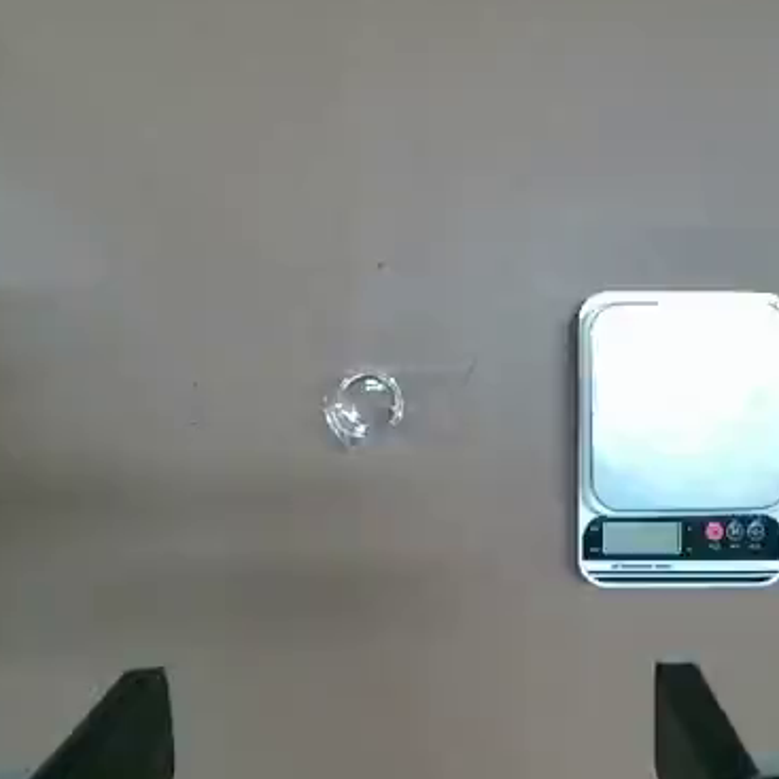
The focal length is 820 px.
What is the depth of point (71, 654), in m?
0.579
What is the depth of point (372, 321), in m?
0.577
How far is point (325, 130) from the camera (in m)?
0.573
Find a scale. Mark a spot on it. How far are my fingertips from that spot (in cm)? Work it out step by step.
Where the fingertips would meet: pixel (420, 669), depth ≈ 15.6 cm
Scale: pixel (682, 372), depth ≈ 55.1 cm
Forward = object depth - fingertip depth = 55.1 - 15.6 = 39.5 cm
Right of the fingertips ≈ 15.4 cm
Down from the fingertips ≈ -6.1 cm
Total distance = sqrt(forward^2 + right^2 + down^2) = sqrt(39.5^2 + 15.4^2 + (-6.1)^2) = 42.8 cm
